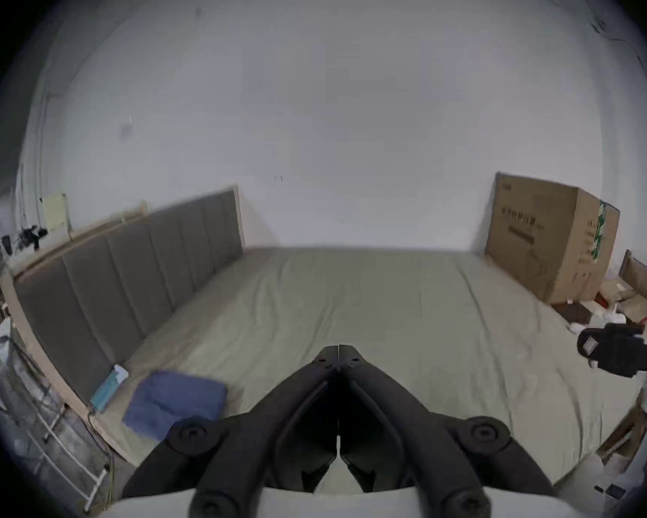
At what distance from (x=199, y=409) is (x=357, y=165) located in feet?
3.751

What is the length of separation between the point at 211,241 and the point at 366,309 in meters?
0.733

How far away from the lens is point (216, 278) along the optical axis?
3.068 ft

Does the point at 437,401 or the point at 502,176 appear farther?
the point at 502,176

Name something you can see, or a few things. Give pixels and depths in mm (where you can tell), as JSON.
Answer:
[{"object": "cardboard box", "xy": [548, 241]}, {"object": "folded shirt", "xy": [175, 404], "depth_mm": 337}, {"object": "wall", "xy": [328, 107], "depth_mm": 924}, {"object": "bed", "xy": [367, 313], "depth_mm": 656}, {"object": "headboard", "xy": [125, 281]}]

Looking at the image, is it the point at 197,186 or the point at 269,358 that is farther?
the point at 197,186

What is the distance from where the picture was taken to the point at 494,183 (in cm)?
88.3

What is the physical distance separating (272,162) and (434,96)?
3.102ft

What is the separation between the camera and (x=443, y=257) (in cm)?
104.3

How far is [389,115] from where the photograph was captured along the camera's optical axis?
0.884 metres

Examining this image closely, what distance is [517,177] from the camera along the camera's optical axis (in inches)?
30.24

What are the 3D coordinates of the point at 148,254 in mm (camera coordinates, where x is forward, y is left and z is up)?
(546, 570, 15)

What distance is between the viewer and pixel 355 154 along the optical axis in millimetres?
999

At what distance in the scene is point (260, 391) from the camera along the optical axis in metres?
0.402

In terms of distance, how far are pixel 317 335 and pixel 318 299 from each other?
7.42 inches

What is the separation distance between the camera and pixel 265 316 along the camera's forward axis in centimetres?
66.5

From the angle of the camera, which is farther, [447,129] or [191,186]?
[191,186]

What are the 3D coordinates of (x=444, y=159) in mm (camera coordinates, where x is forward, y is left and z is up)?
(909, -623, 522)
